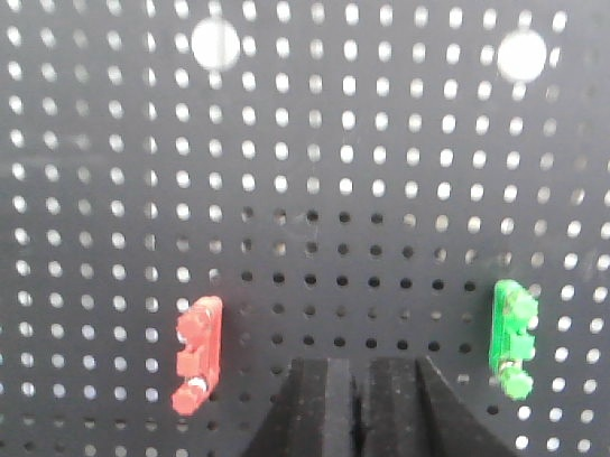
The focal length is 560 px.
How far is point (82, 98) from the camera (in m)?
0.273
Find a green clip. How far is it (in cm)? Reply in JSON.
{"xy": [514, 335], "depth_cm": 25.7}
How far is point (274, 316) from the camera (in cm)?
28.8
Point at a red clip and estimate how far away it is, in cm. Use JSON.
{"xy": [197, 352], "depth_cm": 25.6}
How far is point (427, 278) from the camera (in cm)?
28.3
